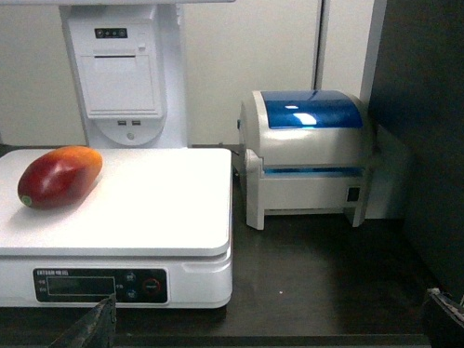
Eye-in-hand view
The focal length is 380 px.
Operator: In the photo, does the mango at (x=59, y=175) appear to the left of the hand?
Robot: yep
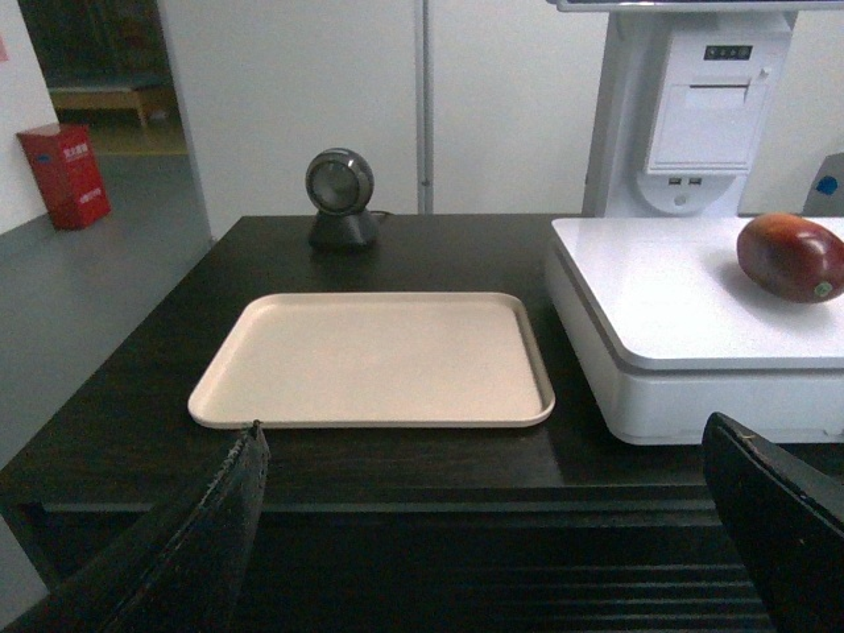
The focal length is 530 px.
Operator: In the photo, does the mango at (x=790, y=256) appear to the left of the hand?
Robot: nope
